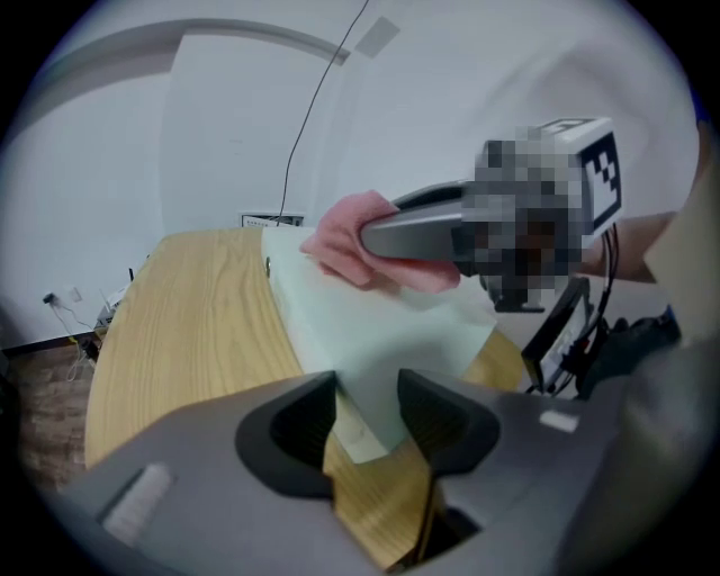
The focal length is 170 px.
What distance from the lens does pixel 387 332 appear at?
12.6 centimetres

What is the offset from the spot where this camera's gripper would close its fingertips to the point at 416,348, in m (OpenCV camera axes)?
(0.033, -0.007, 0.012)

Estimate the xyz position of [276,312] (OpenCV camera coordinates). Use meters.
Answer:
(-0.110, 0.032, 0.203)

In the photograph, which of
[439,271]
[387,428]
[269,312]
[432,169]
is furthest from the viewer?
[432,169]

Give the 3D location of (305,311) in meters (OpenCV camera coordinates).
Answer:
(-0.043, 0.018, 0.125)

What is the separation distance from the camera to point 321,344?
110 mm

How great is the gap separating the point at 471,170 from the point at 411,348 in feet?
1.343

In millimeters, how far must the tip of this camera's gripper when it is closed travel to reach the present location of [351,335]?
26

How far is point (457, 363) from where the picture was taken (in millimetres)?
121

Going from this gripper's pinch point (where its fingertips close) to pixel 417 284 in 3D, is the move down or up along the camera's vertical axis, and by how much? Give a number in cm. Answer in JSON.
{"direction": "up", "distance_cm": 5.6}

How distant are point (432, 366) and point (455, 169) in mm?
432

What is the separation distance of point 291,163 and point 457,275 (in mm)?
788

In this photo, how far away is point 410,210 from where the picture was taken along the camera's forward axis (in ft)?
0.346

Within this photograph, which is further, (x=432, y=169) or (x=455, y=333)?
(x=432, y=169)

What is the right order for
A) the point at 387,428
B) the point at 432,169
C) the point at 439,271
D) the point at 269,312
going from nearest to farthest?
the point at 387,428, the point at 439,271, the point at 269,312, the point at 432,169

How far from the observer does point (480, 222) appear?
7.9 centimetres

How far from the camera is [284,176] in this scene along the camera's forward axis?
2.013ft

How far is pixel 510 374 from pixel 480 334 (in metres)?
0.173

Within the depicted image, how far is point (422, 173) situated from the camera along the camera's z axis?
15.61 inches

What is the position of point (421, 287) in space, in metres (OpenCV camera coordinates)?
(0.049, 0.000, 0.136)

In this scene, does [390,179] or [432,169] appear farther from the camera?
[390,179]

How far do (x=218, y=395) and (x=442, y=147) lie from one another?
1.963 ft

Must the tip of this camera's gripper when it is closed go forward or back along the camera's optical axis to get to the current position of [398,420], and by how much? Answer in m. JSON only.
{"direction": "back", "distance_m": 0.023}

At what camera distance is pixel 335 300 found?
0.136 meters

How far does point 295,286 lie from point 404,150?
52.4 centimetres

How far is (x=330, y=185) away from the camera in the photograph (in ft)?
2.349

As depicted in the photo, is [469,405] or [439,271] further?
[439,271]
